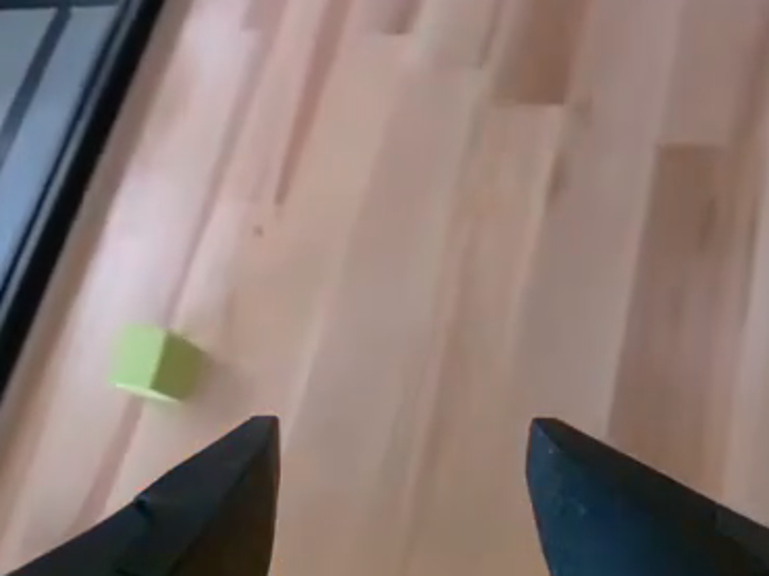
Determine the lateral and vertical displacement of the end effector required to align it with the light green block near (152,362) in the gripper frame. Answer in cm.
It's 10.9 cm left and 7.0 cm down in the gripper's frame.
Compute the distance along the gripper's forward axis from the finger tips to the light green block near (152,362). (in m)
Around 0.208 m to go.
